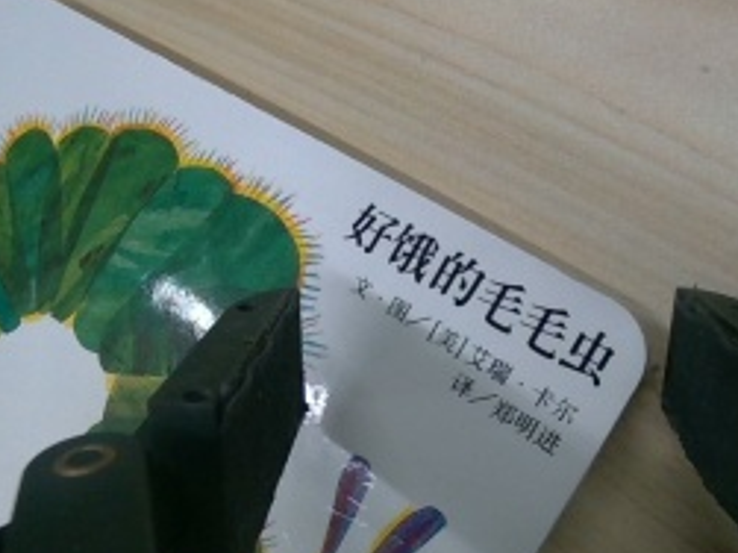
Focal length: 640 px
[INFO] real distance point [327, 33] to point [107, 301]: 81 millimeters
[INFO] point [327, 33] distance to camera: 149 millimeters
[INFO] measured depth of point [107, 301]: 157 millimeters
[INFO] point [698, 145] distance from viewpoint: 112 millimeters
